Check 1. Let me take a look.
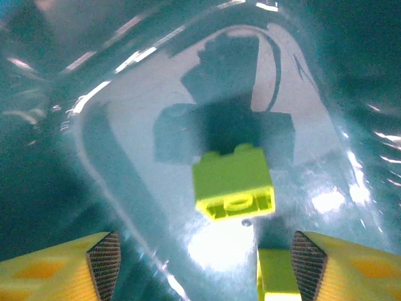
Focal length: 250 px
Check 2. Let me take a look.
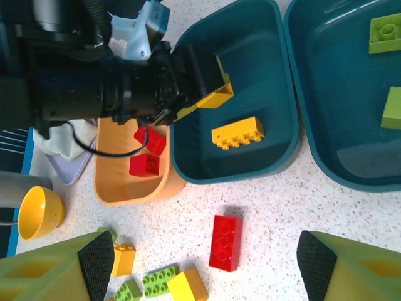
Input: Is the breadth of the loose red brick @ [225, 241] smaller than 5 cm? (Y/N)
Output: Y
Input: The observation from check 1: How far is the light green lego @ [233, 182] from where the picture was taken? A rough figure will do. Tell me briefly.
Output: Somewhere near 10 cm.
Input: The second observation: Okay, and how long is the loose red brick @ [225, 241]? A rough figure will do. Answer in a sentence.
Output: It's about 6 cm long.
